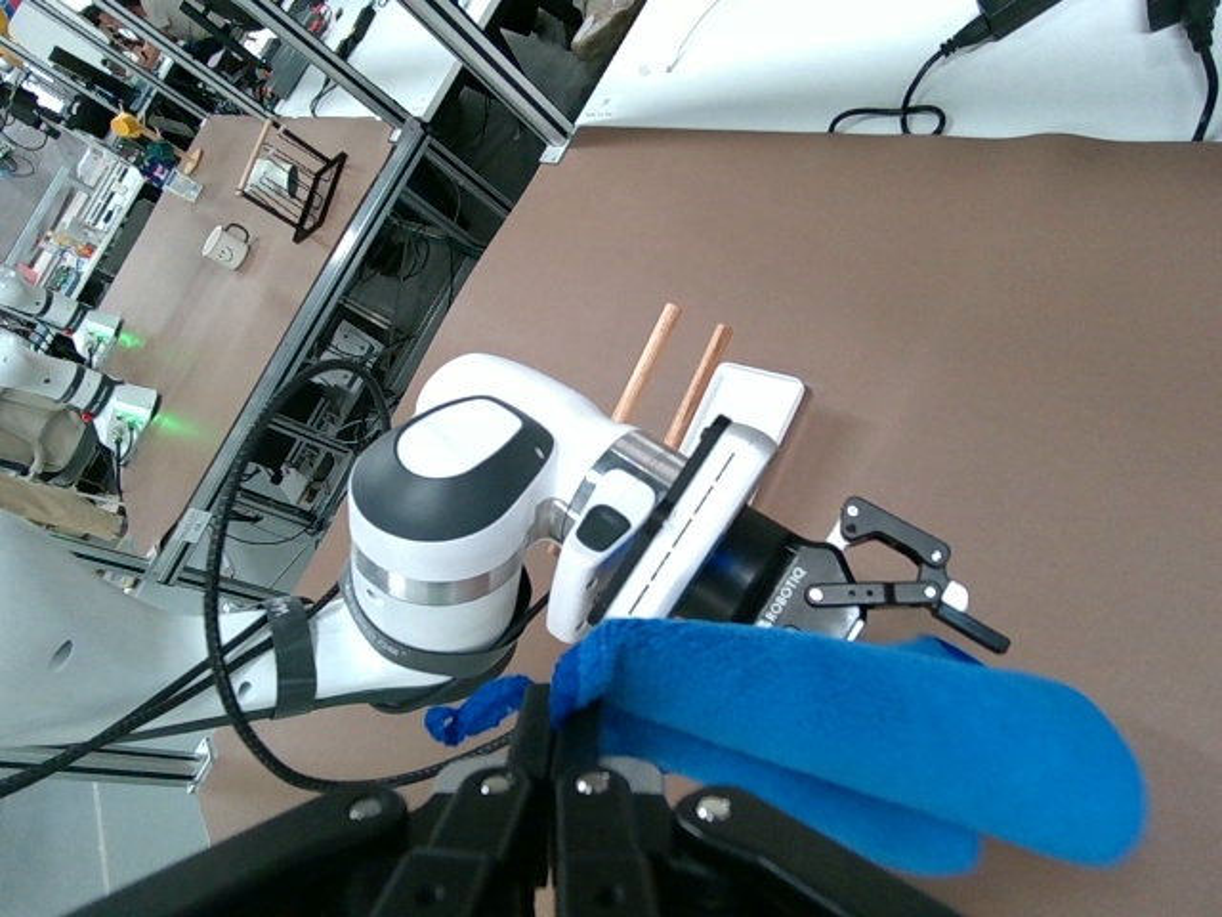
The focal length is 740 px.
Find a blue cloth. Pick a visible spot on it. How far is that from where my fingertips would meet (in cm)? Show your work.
Where the fingertips would meet: at (567, 730), depth ~ 16.4 cm
Blue cloth: at (909, 749), depth ~ 16.3 cm
Forward = object depth - fingertip depth = 16.3 - 16.4 = -0.1 cm
Right of the fingertips ~ 7.6 cm
Down from the fingertips ~ 0.4 cm
Distance = sqrt(forward**2 + right**2 + down**2) = sqrt((-0.1)**2 + 7.6**2 + 0.4**2) = 7.6 cm
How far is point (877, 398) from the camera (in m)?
0.63
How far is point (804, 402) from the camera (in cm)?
67.7
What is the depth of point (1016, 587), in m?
0.51
